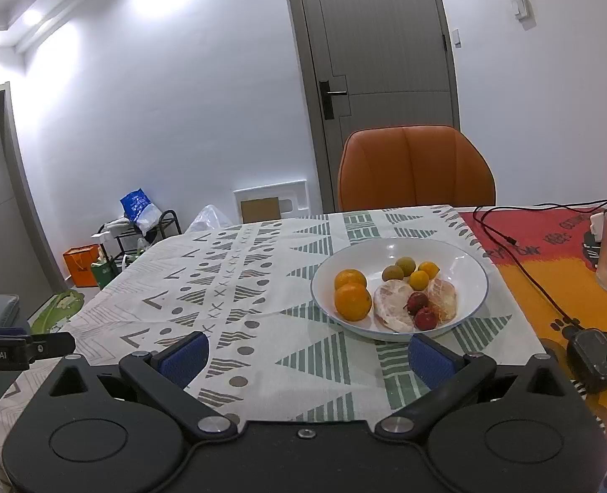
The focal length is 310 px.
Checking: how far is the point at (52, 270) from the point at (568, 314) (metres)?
Straight line: 3.122 metres.
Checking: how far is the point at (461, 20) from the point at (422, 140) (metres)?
Straight line: 1.017 metres.
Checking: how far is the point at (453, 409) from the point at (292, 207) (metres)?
Straight line: 1.850 metres.
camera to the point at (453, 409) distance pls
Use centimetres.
6.0 centimetres or so.
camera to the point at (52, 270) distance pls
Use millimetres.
I'd say 2085 millimetres.
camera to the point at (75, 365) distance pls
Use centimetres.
About 6.9 centimetres.
